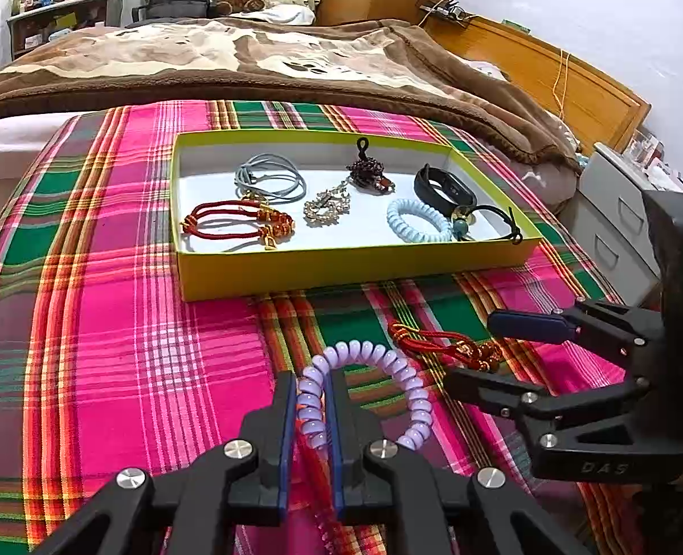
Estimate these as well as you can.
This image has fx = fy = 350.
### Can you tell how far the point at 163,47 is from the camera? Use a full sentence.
From where the picture was taken, the point at 163,47 is about 74.9 cm away.

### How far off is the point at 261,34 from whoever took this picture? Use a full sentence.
The distance from the camera to the point at 261,34 is 123.7 cm.

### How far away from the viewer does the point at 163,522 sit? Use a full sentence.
The depth of the point at 163,522 is 5.7 cm.

